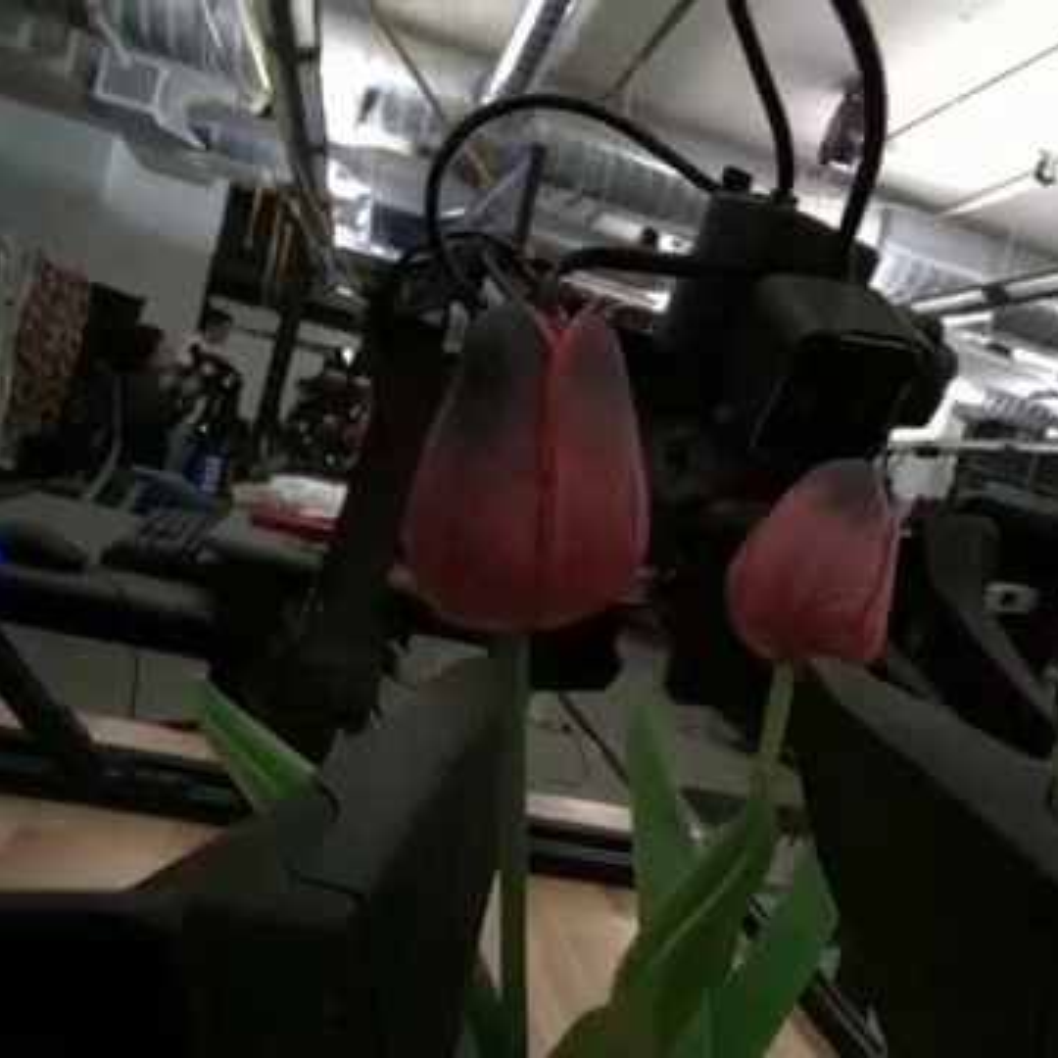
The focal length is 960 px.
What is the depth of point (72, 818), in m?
0.63
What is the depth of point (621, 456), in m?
0.13
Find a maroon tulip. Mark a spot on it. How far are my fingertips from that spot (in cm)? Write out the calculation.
Where the fingertips would meet: at (659, 696), depth ≈ 10.9 cm
Maroon tulip: at (530, 504), depth ≈ 12.3 cm
Forward = object depth - fingertip depth = 12.3 - 10.9 = 1.4 cm
Right of the fingertips ≈ -1.5 cm
Down from the fingertips ≈ -2.2 cm
Straight-line distance = sqrt(forward^2 + right^2 + down^2) = sqrt(1.4^2 + (-1.5)^2 + (-2.2)^2) = 3.0 cm
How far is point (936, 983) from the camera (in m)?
0.08
